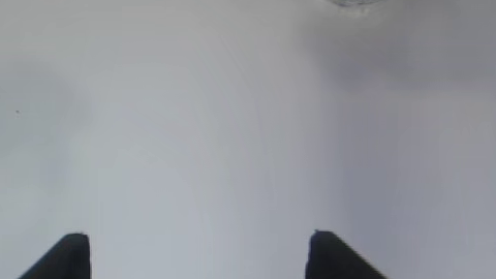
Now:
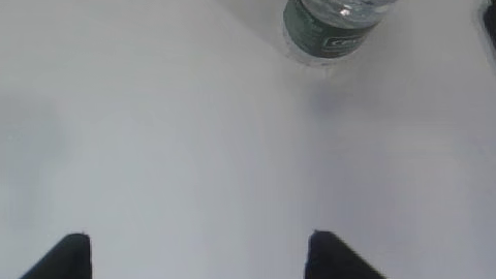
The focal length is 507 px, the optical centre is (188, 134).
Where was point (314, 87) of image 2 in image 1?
[349, 28]
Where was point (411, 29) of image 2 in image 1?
out of view
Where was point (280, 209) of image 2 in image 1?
[310, 154]
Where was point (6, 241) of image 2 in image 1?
[36, 184]
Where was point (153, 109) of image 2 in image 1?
[180, 52]
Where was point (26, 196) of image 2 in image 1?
[54, 141]
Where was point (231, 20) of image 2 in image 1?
out of view
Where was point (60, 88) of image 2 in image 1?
[85, 31]
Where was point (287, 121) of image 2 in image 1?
[319, 64]
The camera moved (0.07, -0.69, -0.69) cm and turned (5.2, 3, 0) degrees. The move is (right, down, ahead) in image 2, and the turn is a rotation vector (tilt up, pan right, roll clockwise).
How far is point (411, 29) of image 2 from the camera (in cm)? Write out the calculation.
Same point in image 1: out of view, so can't triangulate
Depth ~ 38.3 cm
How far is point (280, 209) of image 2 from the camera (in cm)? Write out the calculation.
Same point in image 1: (310, 154)
Lens distortion: small
Without the rotation = (310, 154) rotated by (-5.2, -3, 0) degrees = (283, 200)
Disparity in y = 200 - 209 = -9 px, too small to triangulate
Depth ~ 36.5 cm
